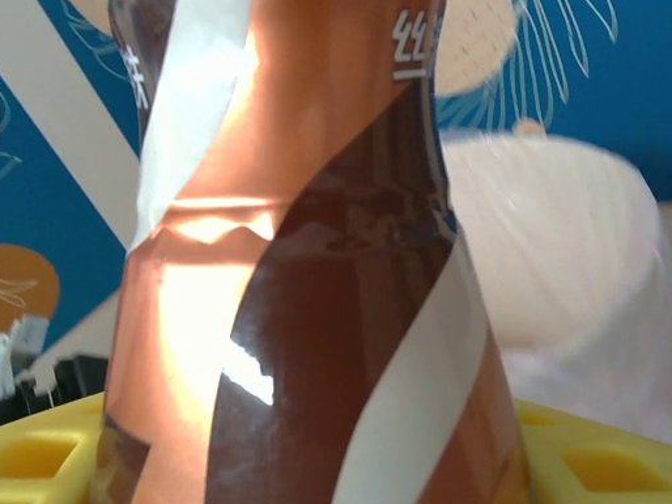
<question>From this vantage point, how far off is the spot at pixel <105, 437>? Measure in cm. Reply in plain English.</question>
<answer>The estimated depth of the spot at pixel <105, 437> from the camera is 6.5 cm.</answer>
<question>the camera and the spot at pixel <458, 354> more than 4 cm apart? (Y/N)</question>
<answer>Y.</answer>
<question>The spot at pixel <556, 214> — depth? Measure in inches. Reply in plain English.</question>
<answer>The spot at pixel <556, 214> appears at a camera distance of 14.9 in.</answer>
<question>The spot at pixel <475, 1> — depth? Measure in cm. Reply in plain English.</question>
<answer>The distance between the lens and the spot at pixel <475, 1> is 50.1 cm.</answer>
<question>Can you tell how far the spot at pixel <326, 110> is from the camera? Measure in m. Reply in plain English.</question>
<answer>The distance from the camera to the spot at pixel <326, 110> is 0.062 m.</answer>
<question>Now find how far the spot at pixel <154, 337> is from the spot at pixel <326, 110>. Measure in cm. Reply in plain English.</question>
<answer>The Euclidean distance from the spot at pixel <326, 110> to the spot at pixel <154, 337> measures 3.4 cm.</answer>
